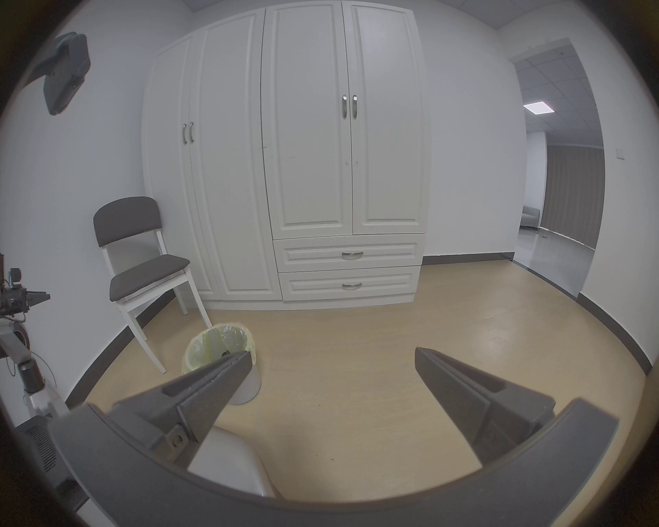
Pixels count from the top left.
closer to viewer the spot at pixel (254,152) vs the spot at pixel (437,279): The spot at pixel (254,152)
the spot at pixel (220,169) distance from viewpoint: 71.0cm
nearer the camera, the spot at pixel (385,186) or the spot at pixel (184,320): The spot at pixel (385,186)
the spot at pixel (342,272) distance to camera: 94.4cm
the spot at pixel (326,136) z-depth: 68.0cm
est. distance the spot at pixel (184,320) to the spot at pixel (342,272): 105.5cm
